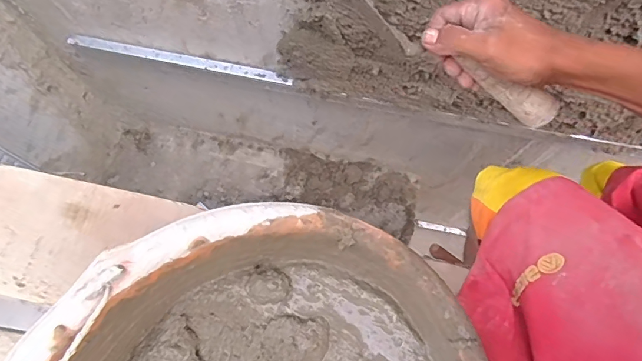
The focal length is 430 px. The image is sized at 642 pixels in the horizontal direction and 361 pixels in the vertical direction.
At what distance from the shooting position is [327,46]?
59.9cm

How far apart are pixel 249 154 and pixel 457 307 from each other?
87.6 centimetres

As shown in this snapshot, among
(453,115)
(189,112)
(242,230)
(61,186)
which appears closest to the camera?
(242,230)

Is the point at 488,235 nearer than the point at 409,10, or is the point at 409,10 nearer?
the point at 488,235

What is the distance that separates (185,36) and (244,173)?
1.420ft

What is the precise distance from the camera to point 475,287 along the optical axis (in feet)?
1.332

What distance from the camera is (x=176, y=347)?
27.4 centimetres

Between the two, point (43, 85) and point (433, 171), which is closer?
point (43, 85)

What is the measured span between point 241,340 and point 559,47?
1.073 feet

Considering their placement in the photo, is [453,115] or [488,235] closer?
[488,235]

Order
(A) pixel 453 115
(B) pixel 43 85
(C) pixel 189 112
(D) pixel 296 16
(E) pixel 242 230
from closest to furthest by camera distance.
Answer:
(E) pixel 242 230, (D) pixel 296 16, (A) pixel 453 115, (B) pixel 43 85, (C) pixel 189 112

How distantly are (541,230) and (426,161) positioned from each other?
0.633 meters

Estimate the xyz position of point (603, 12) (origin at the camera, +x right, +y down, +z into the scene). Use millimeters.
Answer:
(294, -175, 443)

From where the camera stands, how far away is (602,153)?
737 millimetres

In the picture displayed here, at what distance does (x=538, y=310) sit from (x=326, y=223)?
24.0cm

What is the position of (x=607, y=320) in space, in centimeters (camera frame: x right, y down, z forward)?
(22.8, 11.2, 33.8)

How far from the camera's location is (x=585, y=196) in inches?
15.76

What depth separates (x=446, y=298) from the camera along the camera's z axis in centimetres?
24.3

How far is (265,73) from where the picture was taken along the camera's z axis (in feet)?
2.351

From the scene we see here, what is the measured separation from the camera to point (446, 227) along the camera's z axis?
1438mm

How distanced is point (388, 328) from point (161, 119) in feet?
3.000

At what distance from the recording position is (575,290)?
1.153 ft

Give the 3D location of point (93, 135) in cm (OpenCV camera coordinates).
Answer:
(-52.8, -10.5, 98.9)
